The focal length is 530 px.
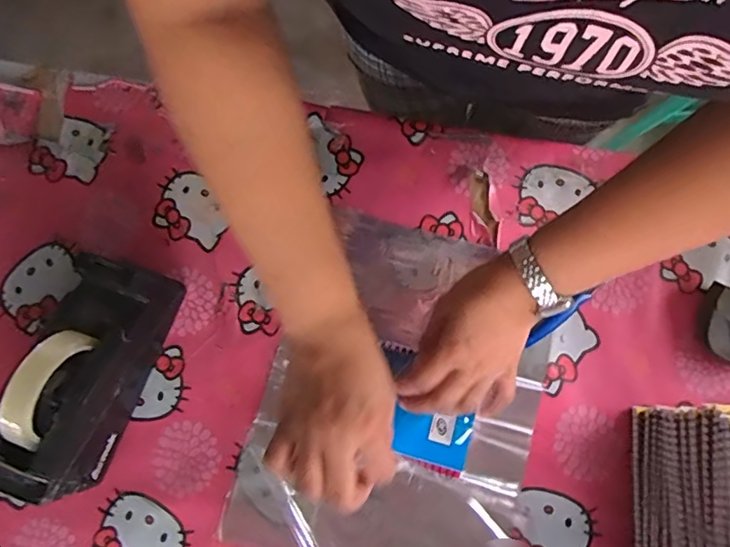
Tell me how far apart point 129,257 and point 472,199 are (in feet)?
1.162

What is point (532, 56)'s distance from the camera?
25.6 centimetres

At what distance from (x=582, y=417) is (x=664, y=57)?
356 mm

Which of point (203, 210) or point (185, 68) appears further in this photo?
point (203, 210)

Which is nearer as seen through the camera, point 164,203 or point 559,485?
point 559,485

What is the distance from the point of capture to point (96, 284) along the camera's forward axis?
45.8cm

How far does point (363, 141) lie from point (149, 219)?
236 mm

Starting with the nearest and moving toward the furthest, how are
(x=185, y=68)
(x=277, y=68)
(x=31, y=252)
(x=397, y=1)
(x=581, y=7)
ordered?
(x=581, y=7)
(x=397, y=1)
(x=185, y=68)
(x=277, y=68)
(x=31, y=252)

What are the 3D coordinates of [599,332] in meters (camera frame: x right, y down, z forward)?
(0.228, 0.058, 0.511)

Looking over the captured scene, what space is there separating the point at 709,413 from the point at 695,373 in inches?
4.98

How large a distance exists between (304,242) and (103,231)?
0.967 feet

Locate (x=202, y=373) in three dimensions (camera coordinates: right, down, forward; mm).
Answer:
(-158, 98, 515)

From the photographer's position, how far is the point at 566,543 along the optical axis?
1.560ft

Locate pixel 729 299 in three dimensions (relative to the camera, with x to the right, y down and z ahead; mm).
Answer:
(346, 24, 496)

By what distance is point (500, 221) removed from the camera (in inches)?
20.86

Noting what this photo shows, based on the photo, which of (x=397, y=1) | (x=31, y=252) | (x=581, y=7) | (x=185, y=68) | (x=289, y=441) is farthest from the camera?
(x=31, y=252)

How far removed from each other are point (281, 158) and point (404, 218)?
0.730 ft

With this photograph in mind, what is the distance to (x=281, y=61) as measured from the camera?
32.4cm

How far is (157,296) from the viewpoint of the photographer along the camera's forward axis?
47.7 cm

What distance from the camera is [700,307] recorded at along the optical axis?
50.5 cm

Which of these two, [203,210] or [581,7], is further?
[203,210]

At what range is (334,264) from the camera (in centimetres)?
36.4

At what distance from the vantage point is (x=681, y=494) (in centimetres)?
41.4
